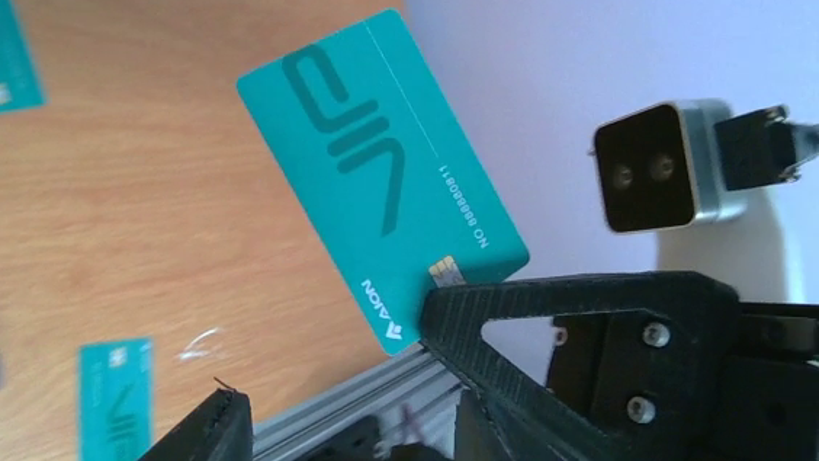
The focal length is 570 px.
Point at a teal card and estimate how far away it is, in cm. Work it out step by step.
Pixel: (356, 119)
Endpoints: (314, 44), (447, 284)
Apparent size = sqrt((447 - 314)^2 + (284 - 44)^2) = 274 px
Actual size ≈ 7.5 cm
Distance = focal length * actual size / apparent size = 570 * 7.5 / 274 = 15.6 cm
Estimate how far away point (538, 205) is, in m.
0.70
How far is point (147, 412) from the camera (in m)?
0.40
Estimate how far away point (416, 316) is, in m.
0.15
